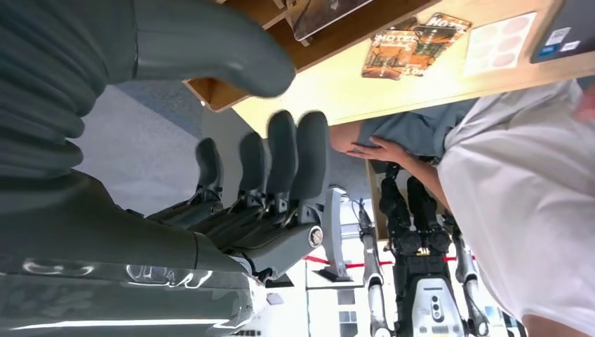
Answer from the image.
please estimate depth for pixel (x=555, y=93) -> Maybe 56.0 centimetres.
